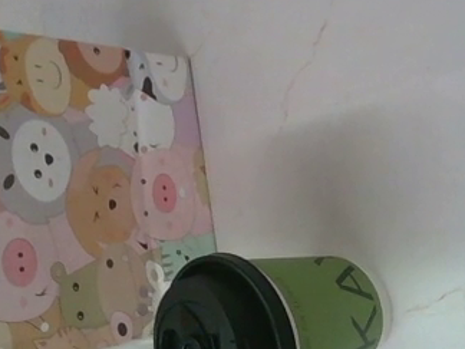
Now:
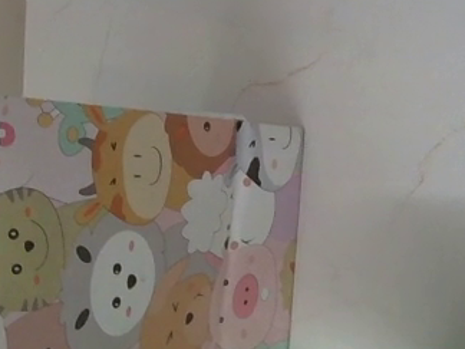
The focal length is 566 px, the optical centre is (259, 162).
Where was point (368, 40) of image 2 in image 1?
[233, 19]
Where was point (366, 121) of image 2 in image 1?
[241, 82]
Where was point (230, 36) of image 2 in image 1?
[137, 46]
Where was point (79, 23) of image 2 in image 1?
hidden
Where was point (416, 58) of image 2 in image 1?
[267, 22]
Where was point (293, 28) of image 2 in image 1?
[181, 25]
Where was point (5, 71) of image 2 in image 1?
out of view
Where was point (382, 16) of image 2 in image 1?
out of view
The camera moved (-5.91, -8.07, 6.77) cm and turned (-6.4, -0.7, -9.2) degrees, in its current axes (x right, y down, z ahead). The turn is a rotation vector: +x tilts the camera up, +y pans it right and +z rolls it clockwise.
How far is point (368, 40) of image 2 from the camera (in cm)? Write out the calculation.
Match in image 1: (233, 19)
Lens distortion: small
With the camera's turn undone = (233, 19) rotated by (6.4, 0.7, 9.2) degrees = (268, -52)
Disparity in x = 268 - 368 = -100 px
Pixels from centre = 268 - 259 = 9 px
Depth = (focal length × move right - pixels from centre × move ahead) / disparity = (566 × (-5.91) - 9 × 6.77) / (-100) = (-3345.06 - 60.93) / (-100) = -3405.99 / (-100) = 34.1 cm
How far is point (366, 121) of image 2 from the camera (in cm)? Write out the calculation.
Match in image 1: (241, 82)
Lens distortion: small
With the camera's turn undone = (241, 82) rotated by (6.4, 0.7, 9.2) degrees = (266, 15)
Disparity in y = 15 - 121 = -106 px
Pixels from centre = 15 - 162 = -147 px
Depth = (focal length × move down - pixels from centre × move ahead) / disparity = (566 × (-8.07) - (-147) × 6.77) / (-106) = (-4567.62 - (-995.19)) / (-106) = -3572.43 / (-106) = 33.7 cm
